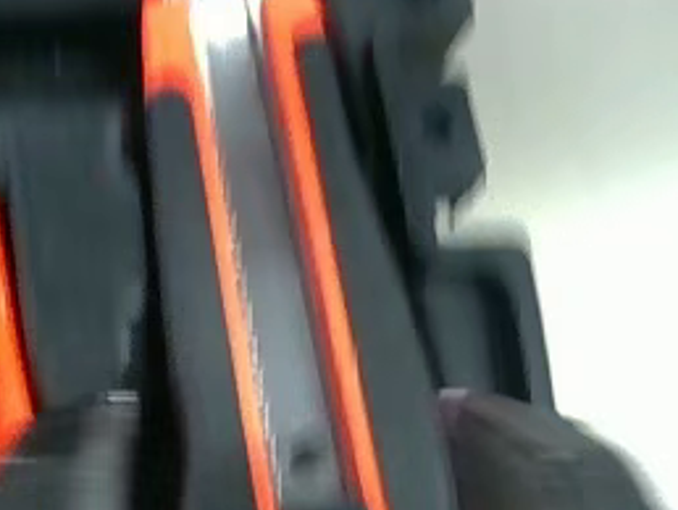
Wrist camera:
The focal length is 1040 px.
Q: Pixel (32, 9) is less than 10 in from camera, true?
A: yep
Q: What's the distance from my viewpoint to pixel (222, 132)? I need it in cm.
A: 15.3 cm
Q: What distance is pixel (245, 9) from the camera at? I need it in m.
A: 0.165 m
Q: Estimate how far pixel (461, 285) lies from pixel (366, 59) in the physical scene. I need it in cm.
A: 4.0 cm
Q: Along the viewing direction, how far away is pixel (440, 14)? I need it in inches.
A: 6.7 in
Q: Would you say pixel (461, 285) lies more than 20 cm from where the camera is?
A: nope
